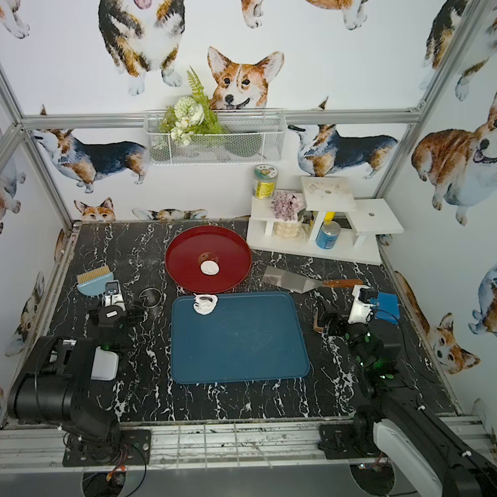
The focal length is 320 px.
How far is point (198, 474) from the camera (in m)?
0.741
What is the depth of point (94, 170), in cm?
109.6
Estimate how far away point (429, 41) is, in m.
0.819
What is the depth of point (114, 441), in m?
0.668
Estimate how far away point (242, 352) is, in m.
0.901
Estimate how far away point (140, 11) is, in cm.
75.2
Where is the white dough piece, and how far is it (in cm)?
(204, 304), 98.3 cm
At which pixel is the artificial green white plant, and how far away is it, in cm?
(189, 115), 80.1 cm
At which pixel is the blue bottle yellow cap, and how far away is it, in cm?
(328, 234), 108.2 cm
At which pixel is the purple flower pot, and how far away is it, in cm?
(289, 208), 96.6 cm
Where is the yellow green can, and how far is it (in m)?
(265, 177), 1.032 m
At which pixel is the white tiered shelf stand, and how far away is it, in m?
(326, 220), 1.082 m
